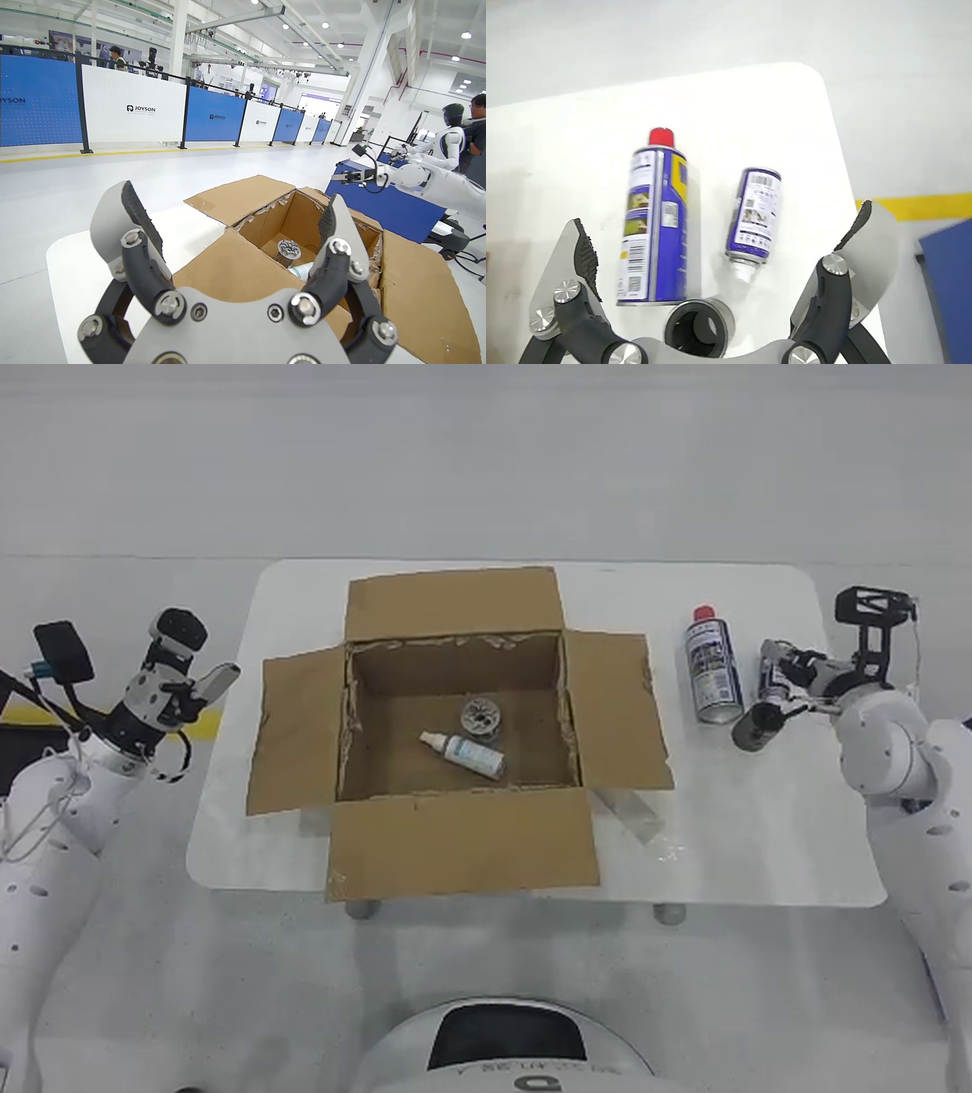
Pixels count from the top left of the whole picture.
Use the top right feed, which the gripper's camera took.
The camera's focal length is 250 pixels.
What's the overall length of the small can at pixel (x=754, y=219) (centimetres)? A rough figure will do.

11

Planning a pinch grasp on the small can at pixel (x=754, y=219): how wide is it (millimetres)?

42

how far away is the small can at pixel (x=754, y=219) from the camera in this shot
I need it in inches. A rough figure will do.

9

